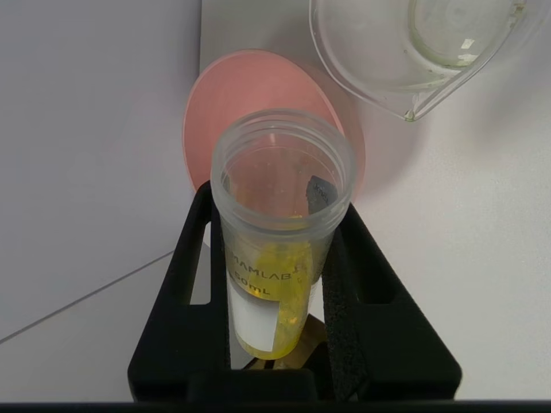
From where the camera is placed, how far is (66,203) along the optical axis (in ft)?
0.980

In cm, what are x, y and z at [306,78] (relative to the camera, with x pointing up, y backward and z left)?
(7.3, -21.3, -1.7)

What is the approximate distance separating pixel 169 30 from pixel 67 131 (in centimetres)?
12.5

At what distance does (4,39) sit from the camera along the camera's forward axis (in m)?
0.218

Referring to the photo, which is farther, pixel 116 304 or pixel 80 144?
pixel 116 304

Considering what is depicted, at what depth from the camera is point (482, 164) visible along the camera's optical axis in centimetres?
24.8

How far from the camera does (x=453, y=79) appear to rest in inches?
5.84

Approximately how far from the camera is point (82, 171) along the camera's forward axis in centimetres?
29.9

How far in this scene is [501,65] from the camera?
224 millimetres

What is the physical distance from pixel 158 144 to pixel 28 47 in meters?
0.142

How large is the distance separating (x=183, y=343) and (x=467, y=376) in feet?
1.008

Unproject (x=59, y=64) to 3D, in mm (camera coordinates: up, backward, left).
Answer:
(103, -251, 156)

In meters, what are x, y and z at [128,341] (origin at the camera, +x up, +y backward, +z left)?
(-0.163, -0.431, 0.178)

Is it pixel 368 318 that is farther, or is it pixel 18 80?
pixel 18 80

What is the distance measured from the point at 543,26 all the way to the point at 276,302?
209 mm

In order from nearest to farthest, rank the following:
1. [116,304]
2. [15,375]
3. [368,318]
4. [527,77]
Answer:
[368,318] < [527,77] < [15,375] < [116,304]

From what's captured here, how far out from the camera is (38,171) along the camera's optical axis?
268 mm

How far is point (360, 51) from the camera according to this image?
0.266 metres

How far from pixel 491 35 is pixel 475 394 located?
0.858 ft

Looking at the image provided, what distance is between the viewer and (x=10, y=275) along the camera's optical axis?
0.281 meters

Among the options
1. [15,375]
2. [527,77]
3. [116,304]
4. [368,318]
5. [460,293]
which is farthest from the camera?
[116,304]

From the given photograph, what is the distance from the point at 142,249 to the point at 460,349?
0.310 m

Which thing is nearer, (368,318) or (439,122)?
(368,318)
